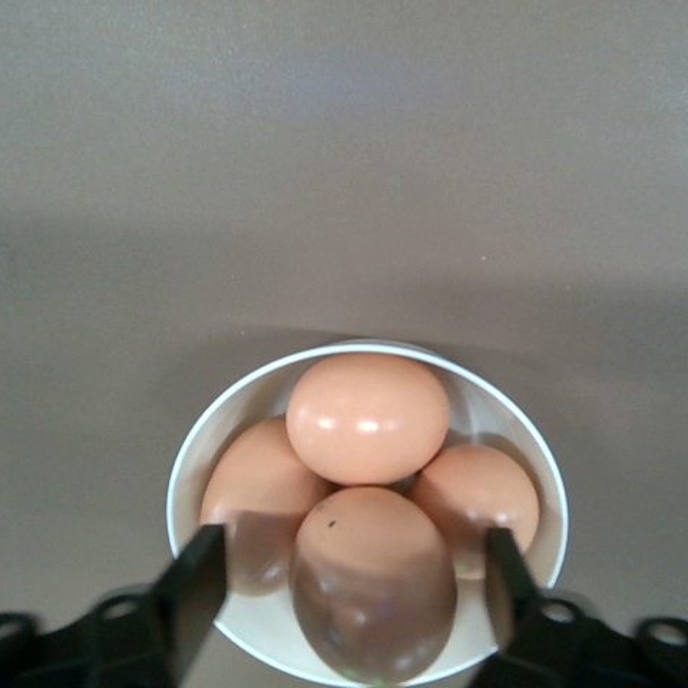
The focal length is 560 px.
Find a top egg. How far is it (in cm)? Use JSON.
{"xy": [369, 414], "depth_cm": 15.1}
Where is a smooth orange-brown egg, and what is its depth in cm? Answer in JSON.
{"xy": [473, 488], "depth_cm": 16.2}
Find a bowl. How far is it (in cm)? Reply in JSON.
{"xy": [260, 624], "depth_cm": 18.0}
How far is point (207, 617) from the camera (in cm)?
13.8
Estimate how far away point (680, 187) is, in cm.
17.9
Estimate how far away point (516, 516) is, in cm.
16.1
